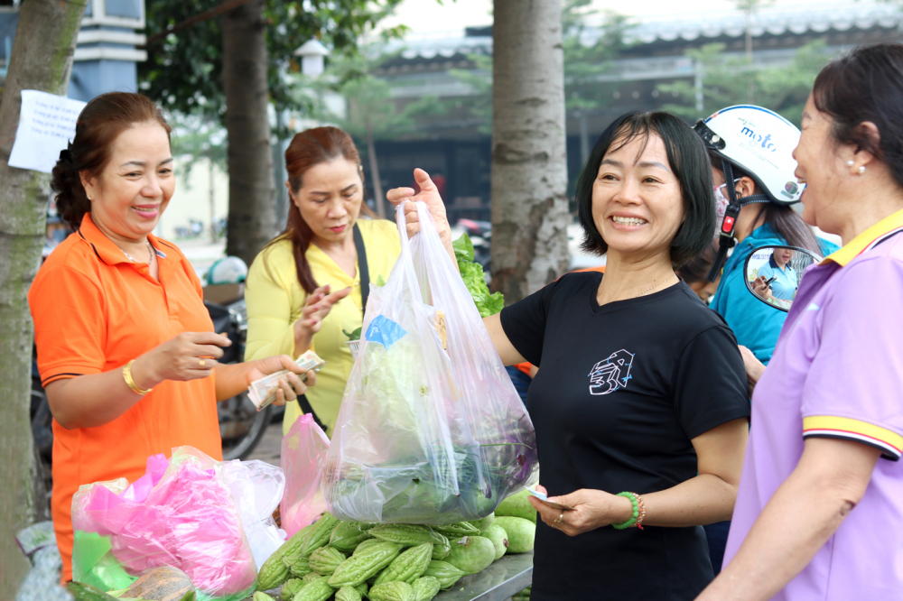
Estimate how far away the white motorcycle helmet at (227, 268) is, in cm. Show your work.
Endpoints: (207, 272), (247, 271)
True size ≈ 33.5 cm
Apparent size = √((247 - 207)² + (272 - 271)²) = 40 px
Focal length ≈ 760 px
Depth = focal length · true size / apparent size = 760 · 33.5 / 40 = 636.5 cm
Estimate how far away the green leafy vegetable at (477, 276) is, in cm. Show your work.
Endpoints: (458, 238), (496, 313)
True size ≈ 26.4 cm
Apparent size = √((496 - 458)² + (313 - 238)²) = 84 px
Depth = focal length · true size / apparent size = 760 · 26.4 / 84 = 238.9 cm
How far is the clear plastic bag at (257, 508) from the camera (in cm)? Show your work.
Endpoints: (224, 461), (262, 565)
True size ≈ 27.9 cm
Apparent size = √((262 - 224)² + (565 - 461)²) = 111 px
Depth = focal length · true size / apparent size = 760 · 27.9 / 111 = 191.0 cm
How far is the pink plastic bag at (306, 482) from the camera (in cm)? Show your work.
Endpoints: (306, 413), (301, 528)
True size ≈ 31.1 cm
Apparent size = √((306 - 301)² + (528 - 413)²) = 115 px
Depth = focal length · true size / apparent size = 760 · 31.1 / 115 = 205.5 cm
